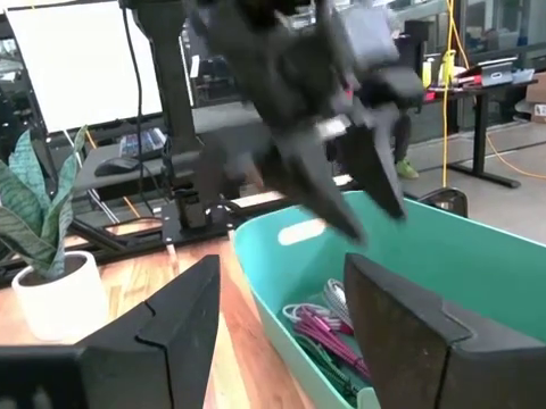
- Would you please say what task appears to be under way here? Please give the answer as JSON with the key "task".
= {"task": "apparently handling bundled cables, either picking them from a bin or placing them in it"}
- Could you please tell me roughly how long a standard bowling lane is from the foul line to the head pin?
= It is 60 feet, or about 18.3 metres, from the foul line to the head pin.
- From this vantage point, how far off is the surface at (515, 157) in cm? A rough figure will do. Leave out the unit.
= 334
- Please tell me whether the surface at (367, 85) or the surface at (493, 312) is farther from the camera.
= surface at (493, 312)
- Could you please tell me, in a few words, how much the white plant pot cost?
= Sorry, the photo can't show that.
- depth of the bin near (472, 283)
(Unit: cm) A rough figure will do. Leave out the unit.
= 33
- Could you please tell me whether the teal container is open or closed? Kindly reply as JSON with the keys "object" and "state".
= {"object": "teal container", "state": "open"}
